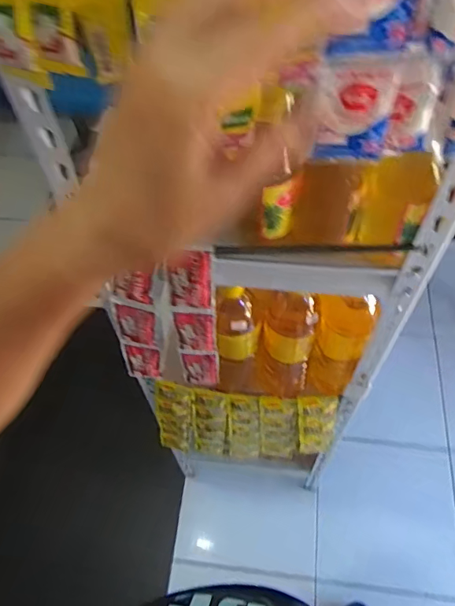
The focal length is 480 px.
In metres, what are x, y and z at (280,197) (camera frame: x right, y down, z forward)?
(0.052, -0.103, 0.470)

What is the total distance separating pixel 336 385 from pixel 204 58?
2.425ft

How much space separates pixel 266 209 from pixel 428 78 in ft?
0.668

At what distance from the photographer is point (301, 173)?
0.471 metres

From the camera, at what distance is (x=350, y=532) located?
1.358 meters

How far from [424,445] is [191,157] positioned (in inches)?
58.39

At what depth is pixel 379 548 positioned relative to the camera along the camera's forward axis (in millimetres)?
1345

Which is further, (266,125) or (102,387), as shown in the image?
(102,387)

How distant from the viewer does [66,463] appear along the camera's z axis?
113.6 cm

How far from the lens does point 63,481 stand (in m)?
1.141

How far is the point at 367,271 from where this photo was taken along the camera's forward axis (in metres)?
0.535

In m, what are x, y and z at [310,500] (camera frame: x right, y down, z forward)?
(0.240, 0.571, 1.385)

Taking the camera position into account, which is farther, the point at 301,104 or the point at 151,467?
the point at 151,467

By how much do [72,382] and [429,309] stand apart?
1216 mm

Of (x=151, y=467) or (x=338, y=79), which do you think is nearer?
(x=338, y=79)

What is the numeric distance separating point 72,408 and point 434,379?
111.0 centimetres

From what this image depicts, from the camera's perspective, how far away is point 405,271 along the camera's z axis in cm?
51.6

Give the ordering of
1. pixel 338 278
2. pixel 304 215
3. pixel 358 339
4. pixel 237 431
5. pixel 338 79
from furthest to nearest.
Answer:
pixel 237 431, pixel 358 339, pixel 338 278, pixel 304 215, pixel 338 79

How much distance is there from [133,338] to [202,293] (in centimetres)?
16.9

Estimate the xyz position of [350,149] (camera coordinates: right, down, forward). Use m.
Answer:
(0.093, -0.116, 0.360)

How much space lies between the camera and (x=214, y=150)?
195 mm

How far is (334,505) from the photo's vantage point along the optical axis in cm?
137.3

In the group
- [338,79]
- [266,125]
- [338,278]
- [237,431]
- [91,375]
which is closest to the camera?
[266,125]
